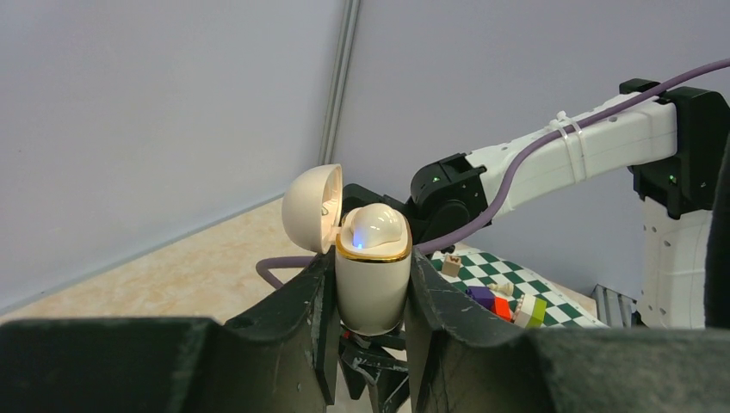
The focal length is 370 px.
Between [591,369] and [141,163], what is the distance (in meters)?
0.664

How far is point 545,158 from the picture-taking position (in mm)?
347

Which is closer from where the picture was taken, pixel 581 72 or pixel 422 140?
pixel 581 72

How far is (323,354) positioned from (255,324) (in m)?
0.024

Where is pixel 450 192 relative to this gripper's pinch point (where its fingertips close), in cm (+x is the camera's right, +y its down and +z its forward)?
(7.3, -3.2, 19.3)

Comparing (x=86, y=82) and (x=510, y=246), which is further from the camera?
(x=510, y=246)

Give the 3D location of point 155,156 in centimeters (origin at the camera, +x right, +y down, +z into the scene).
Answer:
(-34.3, -8.0, 58.8)

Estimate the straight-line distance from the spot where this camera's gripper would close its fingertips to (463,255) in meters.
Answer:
0.702

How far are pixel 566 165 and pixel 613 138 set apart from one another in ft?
0.151

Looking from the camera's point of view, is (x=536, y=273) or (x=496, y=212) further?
(x=536, y=273)

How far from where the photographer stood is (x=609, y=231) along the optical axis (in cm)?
77.3

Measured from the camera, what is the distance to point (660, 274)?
0.423m

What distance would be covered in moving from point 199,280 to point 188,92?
30.3cm

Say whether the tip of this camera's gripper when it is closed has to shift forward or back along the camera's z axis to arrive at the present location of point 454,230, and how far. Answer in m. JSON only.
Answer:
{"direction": "forward", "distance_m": 0.198}

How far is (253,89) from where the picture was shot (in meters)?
0.719

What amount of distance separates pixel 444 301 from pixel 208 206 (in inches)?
28.51

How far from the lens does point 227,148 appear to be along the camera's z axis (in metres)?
0.718

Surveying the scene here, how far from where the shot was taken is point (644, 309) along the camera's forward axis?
469 millimetres

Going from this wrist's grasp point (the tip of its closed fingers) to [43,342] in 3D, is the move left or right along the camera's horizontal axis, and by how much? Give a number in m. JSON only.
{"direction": "left", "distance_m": 0.029}

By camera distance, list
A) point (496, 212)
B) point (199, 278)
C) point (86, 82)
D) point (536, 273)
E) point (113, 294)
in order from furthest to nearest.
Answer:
1. point (536, 273)
2. point (199, 278)
3. point (113, 294)
4. point (86, 82)
5. point (496, 212)

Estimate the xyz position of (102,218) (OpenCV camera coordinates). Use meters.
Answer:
(-0.400, 0.019, 0.549)

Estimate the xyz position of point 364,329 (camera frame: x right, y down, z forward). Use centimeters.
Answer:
(-0.2, 3.6, 10.9)

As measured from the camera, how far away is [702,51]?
0.627 m

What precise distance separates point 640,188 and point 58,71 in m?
0.687

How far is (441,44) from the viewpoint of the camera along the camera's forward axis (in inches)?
32.16

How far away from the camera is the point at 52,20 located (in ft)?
1.362

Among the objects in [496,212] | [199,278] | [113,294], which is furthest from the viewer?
[199,278]
